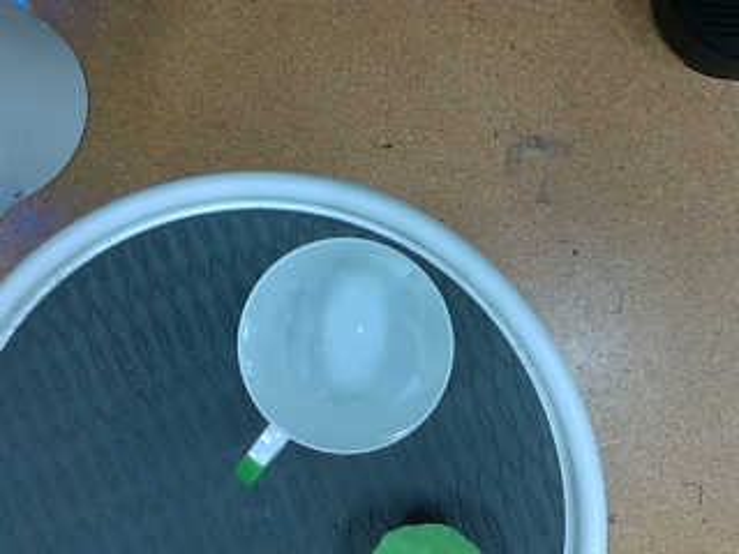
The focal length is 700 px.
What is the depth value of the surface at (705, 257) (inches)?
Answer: Its depth is about 19.2 inches.
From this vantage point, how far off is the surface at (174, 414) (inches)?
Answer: 12.6 inches from the camera.
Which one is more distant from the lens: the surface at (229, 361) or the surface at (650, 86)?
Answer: Farther: the surface at (650, 86)
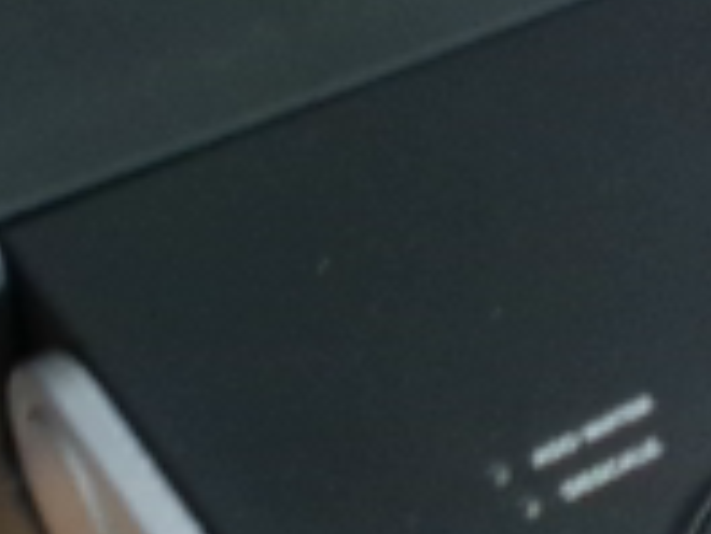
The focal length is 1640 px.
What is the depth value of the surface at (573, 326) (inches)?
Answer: Its depth is about 7.1 inches.
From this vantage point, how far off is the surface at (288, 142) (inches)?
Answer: 8.0 inches from the camera.
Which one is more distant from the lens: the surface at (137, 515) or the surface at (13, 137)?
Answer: Farther: the surface at (13, 137)
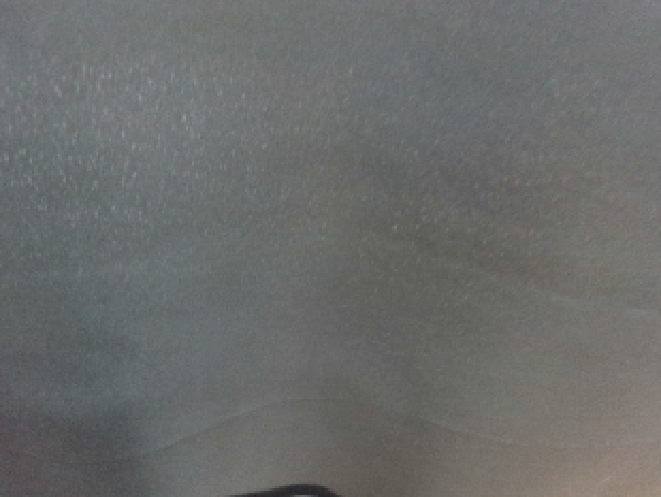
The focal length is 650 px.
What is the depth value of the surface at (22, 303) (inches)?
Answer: Its depth is about 9.8 inches.
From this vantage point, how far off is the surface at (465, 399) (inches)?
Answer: 13.6 inches from the camera.
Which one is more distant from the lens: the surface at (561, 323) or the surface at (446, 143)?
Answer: Farther: the surface at (561, 323)
